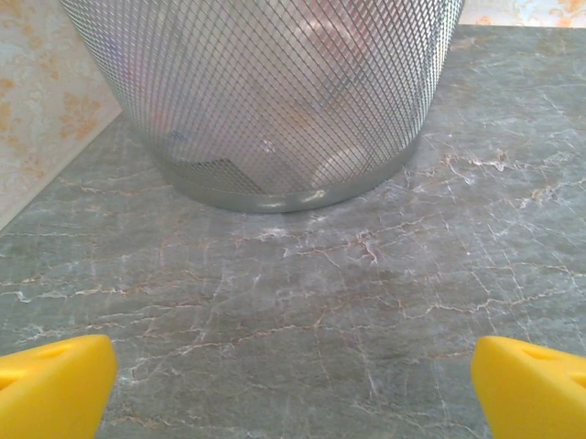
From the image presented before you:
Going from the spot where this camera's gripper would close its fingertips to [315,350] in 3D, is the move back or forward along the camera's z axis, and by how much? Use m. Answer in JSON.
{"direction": "forward", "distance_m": 0.071}

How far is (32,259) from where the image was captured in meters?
0.213

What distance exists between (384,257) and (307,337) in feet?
0.199

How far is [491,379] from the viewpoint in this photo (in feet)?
0.284

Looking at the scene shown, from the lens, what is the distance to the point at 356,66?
0.507 ft

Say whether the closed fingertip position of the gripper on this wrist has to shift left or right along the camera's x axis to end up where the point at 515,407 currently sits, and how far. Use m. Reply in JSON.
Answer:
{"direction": "right", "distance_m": 0.048}

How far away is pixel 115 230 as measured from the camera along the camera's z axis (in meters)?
0.222

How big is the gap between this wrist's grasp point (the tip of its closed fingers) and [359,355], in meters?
0.079

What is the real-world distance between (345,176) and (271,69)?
0.081 metres

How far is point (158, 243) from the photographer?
21.3cm

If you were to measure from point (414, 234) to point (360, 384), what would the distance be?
0.088m

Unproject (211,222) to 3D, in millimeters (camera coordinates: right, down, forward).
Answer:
(-47, 1, 219)

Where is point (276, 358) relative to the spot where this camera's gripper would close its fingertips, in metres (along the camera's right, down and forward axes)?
(-0.006, 0.028, 0.070)

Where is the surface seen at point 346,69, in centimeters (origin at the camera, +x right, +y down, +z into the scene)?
(2.5, -6.5, 15.4)

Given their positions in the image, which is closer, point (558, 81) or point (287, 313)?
point (287, 313)

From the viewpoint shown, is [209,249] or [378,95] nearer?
[378,95]

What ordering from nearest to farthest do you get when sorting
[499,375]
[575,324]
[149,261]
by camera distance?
[499,375] < [575,324] < [149,261]

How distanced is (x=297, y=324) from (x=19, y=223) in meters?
0.195

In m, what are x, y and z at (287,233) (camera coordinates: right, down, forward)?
(-0.001, 0.008, 0.209)

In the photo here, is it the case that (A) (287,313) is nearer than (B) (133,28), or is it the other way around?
(B) (133,28)

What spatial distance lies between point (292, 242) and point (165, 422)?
106 mm

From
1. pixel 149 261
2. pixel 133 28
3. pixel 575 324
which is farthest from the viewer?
pixel 149 261

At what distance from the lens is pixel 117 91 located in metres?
0.186

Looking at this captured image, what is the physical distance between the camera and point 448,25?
17.3cm

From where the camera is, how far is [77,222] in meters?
0.229

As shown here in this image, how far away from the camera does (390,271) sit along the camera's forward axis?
0.188 metres

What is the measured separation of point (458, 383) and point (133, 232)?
0.190 metres
